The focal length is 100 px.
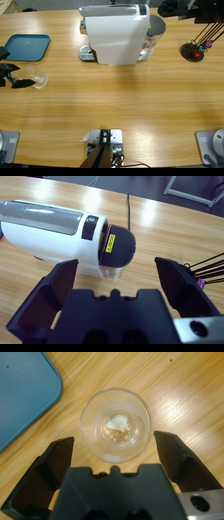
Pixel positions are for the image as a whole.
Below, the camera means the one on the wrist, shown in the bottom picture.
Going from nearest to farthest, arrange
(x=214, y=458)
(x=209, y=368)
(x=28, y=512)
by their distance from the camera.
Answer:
(x=28, y=512), (x=209, y=368), (x=214, y=458)

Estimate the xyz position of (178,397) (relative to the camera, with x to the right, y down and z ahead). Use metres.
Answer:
(0.102, -0.072, 0.164)

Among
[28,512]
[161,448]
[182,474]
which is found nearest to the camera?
[28,512]

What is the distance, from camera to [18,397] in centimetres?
18.3

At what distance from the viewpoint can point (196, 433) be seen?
171 millimetres

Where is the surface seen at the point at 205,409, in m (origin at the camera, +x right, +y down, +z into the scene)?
(0.146, -0.052, 0.163)

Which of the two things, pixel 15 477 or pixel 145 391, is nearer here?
pixel 145 391

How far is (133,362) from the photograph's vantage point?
0.16 m

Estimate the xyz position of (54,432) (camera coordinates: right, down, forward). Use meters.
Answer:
(-0.109, -0.018, 0.191)

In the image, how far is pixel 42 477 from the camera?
0.240 ft

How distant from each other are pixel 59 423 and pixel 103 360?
127mm

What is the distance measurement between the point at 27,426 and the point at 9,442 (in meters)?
0.05

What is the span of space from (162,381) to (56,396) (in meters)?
0.17

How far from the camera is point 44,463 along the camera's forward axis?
0.233 ft

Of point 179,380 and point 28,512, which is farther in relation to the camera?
point 179,380

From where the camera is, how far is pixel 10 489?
219mm

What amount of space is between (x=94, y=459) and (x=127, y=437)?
7.4cm

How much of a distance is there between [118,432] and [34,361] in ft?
0.61

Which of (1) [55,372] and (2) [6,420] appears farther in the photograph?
(2) [6,420]

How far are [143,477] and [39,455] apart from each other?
219mm

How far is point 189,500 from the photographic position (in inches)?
1.80

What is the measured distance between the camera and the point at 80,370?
17.0 centimetres

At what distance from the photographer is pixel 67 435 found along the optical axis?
0.622 feet
